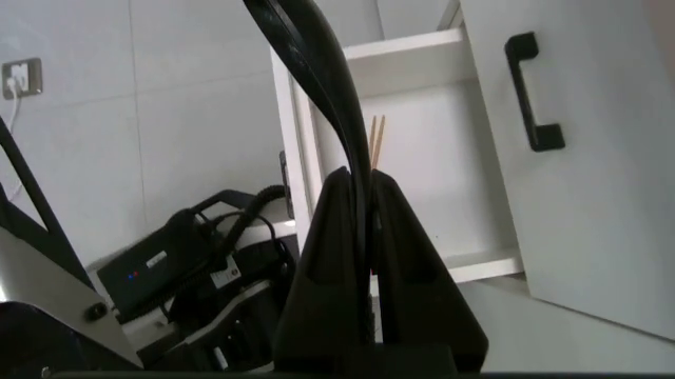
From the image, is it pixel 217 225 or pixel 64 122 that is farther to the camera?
pixel 64 122

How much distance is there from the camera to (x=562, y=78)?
0.828 feet

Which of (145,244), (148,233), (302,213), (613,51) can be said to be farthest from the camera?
(148,233)

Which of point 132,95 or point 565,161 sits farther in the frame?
point 132,95

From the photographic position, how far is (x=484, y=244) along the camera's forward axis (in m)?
0.52

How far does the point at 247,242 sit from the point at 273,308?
151mm

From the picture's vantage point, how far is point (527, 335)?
0.37 meters

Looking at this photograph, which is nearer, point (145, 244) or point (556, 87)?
point (556, 87)

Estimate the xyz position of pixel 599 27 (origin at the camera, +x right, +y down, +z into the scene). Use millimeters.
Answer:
(168, -104, 212)

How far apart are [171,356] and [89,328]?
460mm

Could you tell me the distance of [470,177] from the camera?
1.766ft

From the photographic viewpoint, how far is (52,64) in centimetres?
100.4

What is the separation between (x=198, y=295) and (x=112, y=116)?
61.9cm

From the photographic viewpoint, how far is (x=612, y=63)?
20.7 cm

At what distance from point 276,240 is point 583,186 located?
0.53m

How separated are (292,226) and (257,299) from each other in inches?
6.63

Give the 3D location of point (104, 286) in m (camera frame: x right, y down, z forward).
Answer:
(-0.417, 0.175, 0.622)

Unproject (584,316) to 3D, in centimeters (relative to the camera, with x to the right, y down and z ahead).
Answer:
(20.2, 10.1, 27.1)

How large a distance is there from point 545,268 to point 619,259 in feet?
0.31

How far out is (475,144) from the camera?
1.779 ft

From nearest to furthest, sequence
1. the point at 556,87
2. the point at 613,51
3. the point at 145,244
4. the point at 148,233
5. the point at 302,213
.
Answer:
the point at 613,51
the point at 556,87
the point at 302,213
the point at 145,244
the point at 148,233

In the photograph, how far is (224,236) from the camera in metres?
0.67

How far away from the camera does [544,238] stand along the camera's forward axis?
12.24 inches
